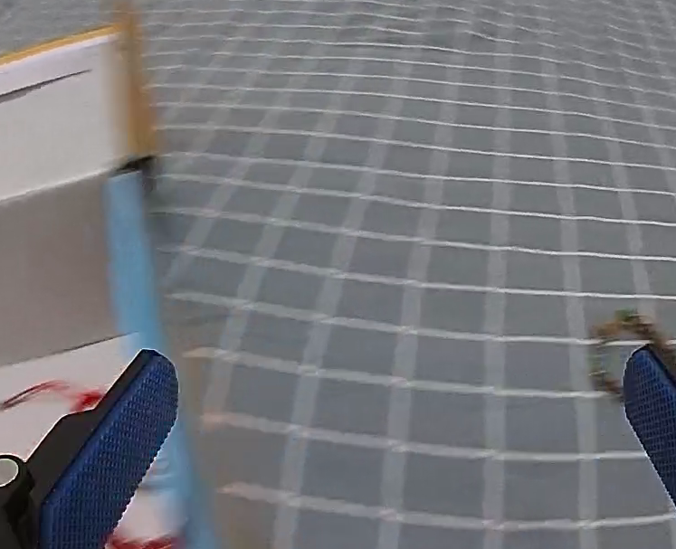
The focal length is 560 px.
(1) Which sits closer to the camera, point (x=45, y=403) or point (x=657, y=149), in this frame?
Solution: point (x=45, y=403)
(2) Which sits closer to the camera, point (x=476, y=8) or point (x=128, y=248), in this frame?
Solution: point (x=128, y=248)
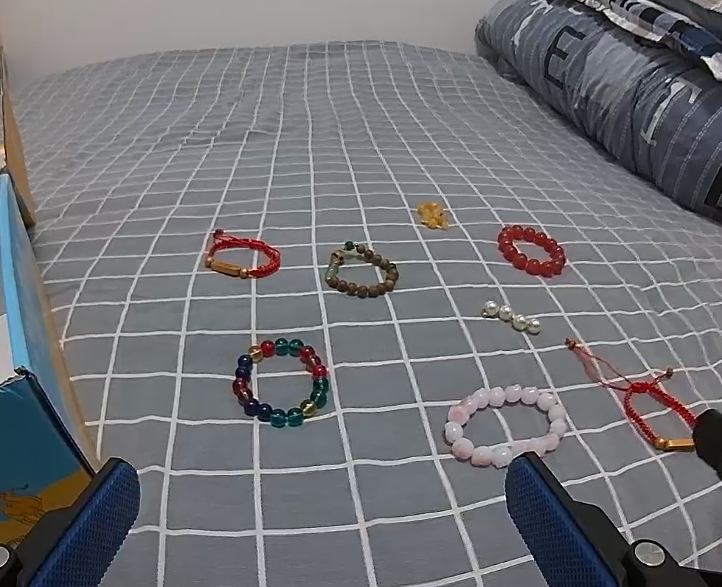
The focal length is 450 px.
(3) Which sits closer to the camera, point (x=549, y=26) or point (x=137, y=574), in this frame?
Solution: point (x=137, y=574)
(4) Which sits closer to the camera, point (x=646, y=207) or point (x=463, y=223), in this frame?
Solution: point (x=463, y=223)
